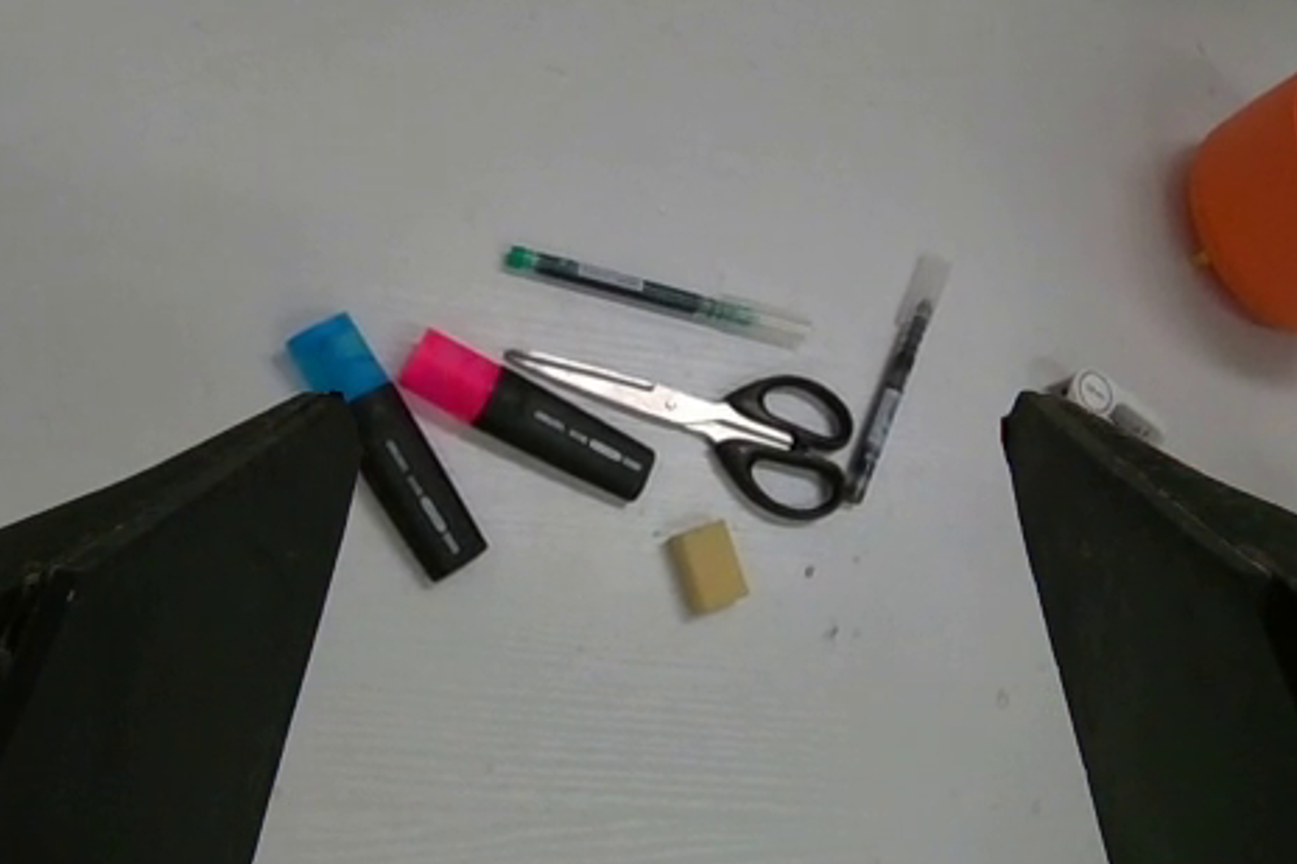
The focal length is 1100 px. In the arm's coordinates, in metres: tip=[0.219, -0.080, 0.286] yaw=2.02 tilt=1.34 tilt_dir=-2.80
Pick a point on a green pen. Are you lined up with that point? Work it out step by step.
Green pen: at (767, 322)
Where the gripper would land if lowered vertically: (384, 651)
Offset right in the image ≈ 0.152 m
Offset up in the image ≈ 0.150 m
Image right, in the arm's axes = (cos(yaw), sin(yaw)) = (cos(2.02), sin(2.02)) = (-0.434, 0.901)
Image up, in the arm's axes = (-sin(yaw), cos(yaw)) = (-0.901, -0.434)
Move = offset right · image right + offset up · image up = 0.152 · (-0.434, 0.901) + 0.150 · (-0.901, -0.434) = (-0.201, 0.072) m
New position = tip + move = (0.219, -0.080) + (-0.201, 0.072) = (0.018, -0.008) m
Distance to move = √((-0.201)² + 0.072²) = 0.214 m
Lined up (within 0.02 m)? 0.214 ≥ 0.02, so no
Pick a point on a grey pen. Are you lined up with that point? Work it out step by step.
Grey pen: at (929, 272)
Where the gripper would land if lowered vertically: (384, 651)
Offset right in the image ≈ 0.245 m
Offset up in the image ≈ 0.194 m
Image right, in the arm's axes = (cos(yaw), sin(yaw)) = (cos(2.02), sin(2.02)) = (-0.434, 0.901)
Image up, in the arm's axes = (-sin(yaw), cos(yaw)) = (-0.901, -0.434)
Move = offset right · image right + offset up · image up = 0.245 · (-0.434, 0.901) + 0.194 · (-0.901, -0.434) = (-0.281, 0.137) m
New position = tip + move = (0.219, -0.080) + (-0.281, 0.137) = (-0.062, 0.057) m
Distance to move = √((-0.281)² + 0.137²) = 0.313 m
Lined up (within 0.02 m)? 0.313 ≥ 0.02, so no
